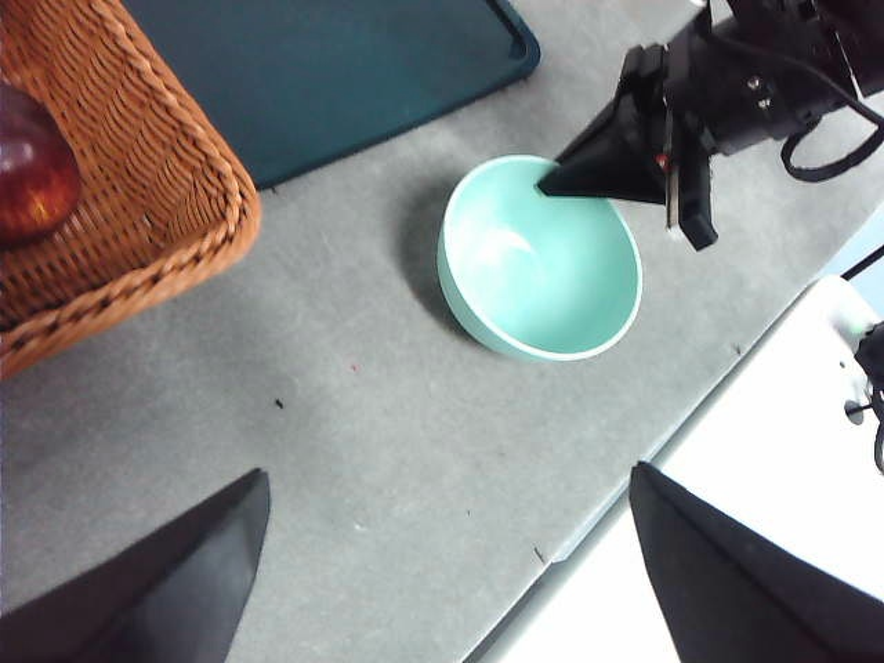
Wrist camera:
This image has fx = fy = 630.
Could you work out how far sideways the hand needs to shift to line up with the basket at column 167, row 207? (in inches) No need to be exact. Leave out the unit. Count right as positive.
-5
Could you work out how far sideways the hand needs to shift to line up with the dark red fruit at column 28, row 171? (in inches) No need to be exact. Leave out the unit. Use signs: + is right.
-6
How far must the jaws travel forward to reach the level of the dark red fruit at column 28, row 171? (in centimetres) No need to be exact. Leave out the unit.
14
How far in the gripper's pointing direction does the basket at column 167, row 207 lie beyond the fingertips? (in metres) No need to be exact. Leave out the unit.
0.20
